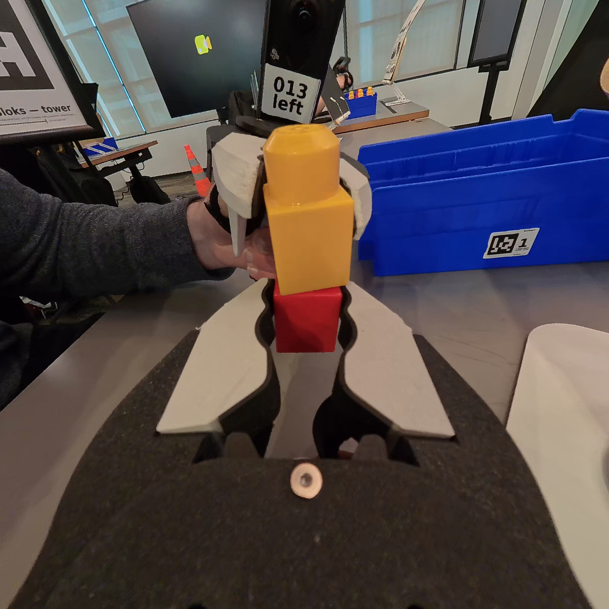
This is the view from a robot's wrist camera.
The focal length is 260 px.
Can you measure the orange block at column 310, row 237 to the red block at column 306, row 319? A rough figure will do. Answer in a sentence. Measured in 3D, the distance from the orange block at column 310, row 237 to the red block at column 306, row 319 is 4 centimeters.
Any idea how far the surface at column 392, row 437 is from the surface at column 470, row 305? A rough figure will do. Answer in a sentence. As the crow flies, the surface at column 392, row 437 to the surface at column 470, row 305 is 23 centimeters.
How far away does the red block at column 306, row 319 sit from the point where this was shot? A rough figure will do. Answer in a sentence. From the lens, the red block at column 306, row 319 is about 12 centimeters away.
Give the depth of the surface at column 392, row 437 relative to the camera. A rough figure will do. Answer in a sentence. Measured from the camera, the surface at column 392, row 437 is 6 centimeters away.
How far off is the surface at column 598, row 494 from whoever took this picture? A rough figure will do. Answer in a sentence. The camera is separated from the surface at column 598, row 494 by 13 centimeters.
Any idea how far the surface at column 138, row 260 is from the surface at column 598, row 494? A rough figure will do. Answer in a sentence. A straight line from the surface at column 138, row 260 to the surface at column 598, row 494 would be 40 centimeters long.
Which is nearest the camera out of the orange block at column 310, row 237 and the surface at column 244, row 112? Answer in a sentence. Between the orange block at column 310, row 237 and the surface at column 244, row 112, the one more in the foreground is the orange block at column 310, row 237.
